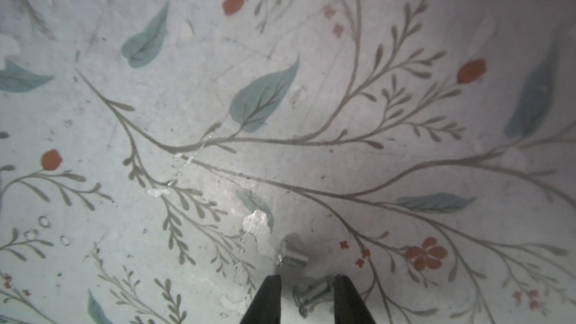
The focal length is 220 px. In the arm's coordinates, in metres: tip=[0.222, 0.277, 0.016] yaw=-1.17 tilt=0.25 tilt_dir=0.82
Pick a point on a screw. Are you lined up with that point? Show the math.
Screw: at (288, 256)
Going straight down, the gripper lands at: (308, 281)
Error right in the picture: about -0.008 m
Error up in the picture: about 0.013 m
Picture right, in the arm's axes = (cos(yaw), sin(yaw)) = (cos(-1.17), sin(-1.17)) = (0.390, -0.921)
Picture up, in the arm's axes = (-sin(yaw), cos(yaw)) = (0.921, 0.390)
Move = error right * picture right + error up * picture up = -0.008 * (0.390, -0.921) + 0.013 * (0.921, 0.390) = (0.009, 0.012) m
New position = tip + move = (0.222, 0.277) + (0.009, 0.012) = (0.231, 0.289) m
Length of the move = sqrt(0.009^2 + 0.012^2) = 0.015 m
Lined up (within 0.02 m)? 0.015 < 0.02, so yes
